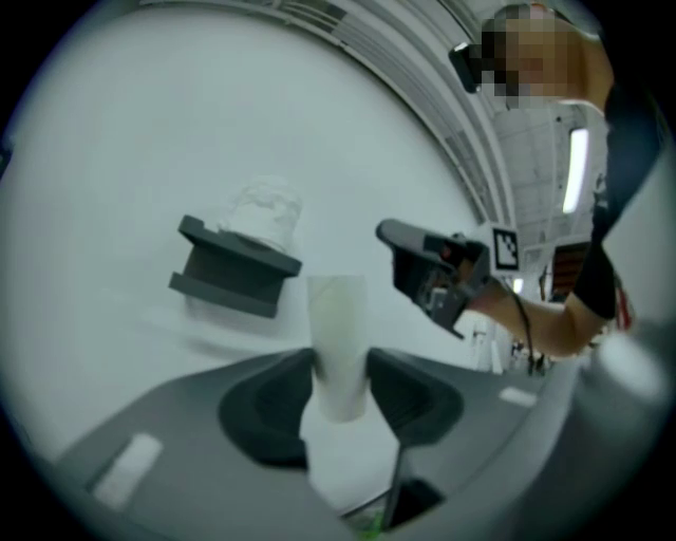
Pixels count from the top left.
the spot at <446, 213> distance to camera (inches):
31.4
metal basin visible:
0
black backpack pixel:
not in frame
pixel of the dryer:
not in the image
